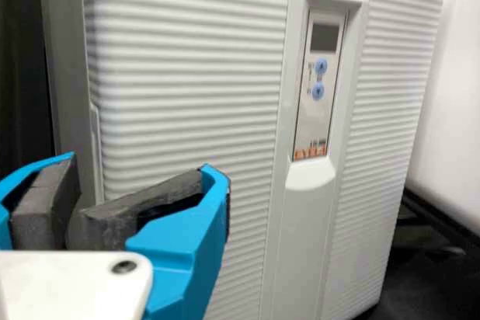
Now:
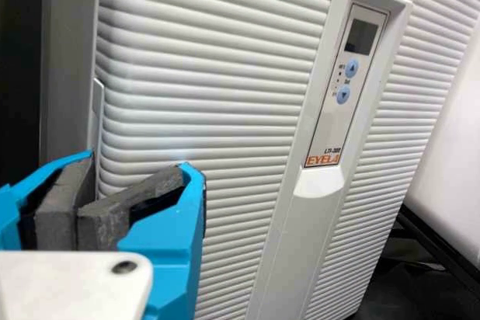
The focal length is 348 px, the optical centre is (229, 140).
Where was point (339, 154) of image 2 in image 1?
[326, 146]
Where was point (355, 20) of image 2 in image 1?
[315, 23]
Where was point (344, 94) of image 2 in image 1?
[318, 90]
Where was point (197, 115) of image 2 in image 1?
[182, 123]
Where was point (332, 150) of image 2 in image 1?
[318, 142]
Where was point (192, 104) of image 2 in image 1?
[175, 114]
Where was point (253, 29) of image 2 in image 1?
[220, 43]
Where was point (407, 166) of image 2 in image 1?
[400, 151]
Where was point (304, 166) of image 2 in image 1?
[292, 160]
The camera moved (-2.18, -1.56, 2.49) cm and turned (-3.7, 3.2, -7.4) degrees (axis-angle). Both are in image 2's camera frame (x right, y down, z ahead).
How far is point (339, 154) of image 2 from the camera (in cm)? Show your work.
Match in image 1: (326, 146)
Lens distortion: small
With the camera's turn undone = (326, 146) rotated by (3.7, -3.2, 7.4) degrees = (305, 135)
Shift in x = 305 - 339 = -34 px
Pixels from centre = 305 - 229 = 76 px
Depth = (focal length * move right - pixels from centre * move ahead) / shift = (348 * (-2.18) - 76 * 2.49) / (-34) = (-758.64 - 189.24) / (-34) = -947.88 / (-34) = 27.9 cm
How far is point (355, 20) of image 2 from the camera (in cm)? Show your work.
Match in image 1: (315, 23)
Lens distortion: small
With the camera's turn undone = (315, 23) rotated by (3.7, -3.2, 7.4) degrees = (312, 10)
Shift in x = 312 - 355 = -43 px
Pixels from centre = 312 - 229 = 83 px
Depth = (focal length * move right - pixels from centre * move ahead) / shift = (348 * (-2.18) - 83 * 2.49) / (-43) = (-758.64 - 206.67) / (-43) = -965.31 / (-43) = 22.4 cm
